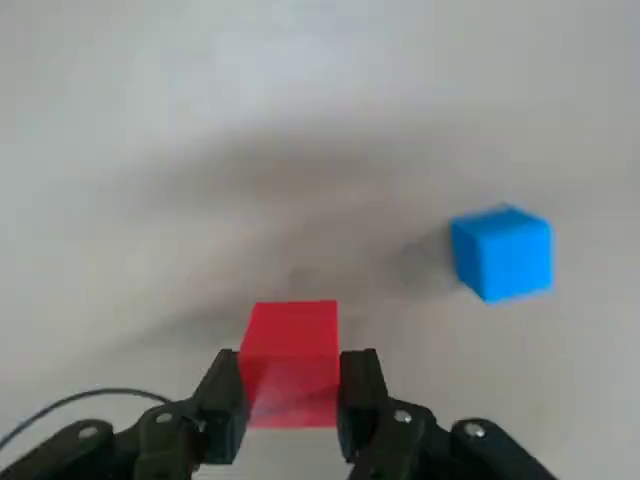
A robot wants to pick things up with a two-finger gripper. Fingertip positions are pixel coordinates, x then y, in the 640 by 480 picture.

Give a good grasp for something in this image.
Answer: [[484, 177], [490, 311]]

